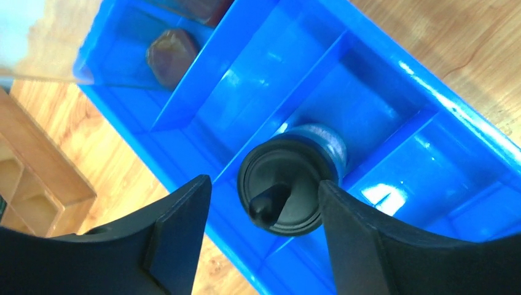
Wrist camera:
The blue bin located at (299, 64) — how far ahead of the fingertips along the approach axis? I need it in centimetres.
14.4 centimetres
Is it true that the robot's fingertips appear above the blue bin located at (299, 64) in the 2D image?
no
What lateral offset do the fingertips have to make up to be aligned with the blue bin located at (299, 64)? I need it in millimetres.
right by 31 millimetres
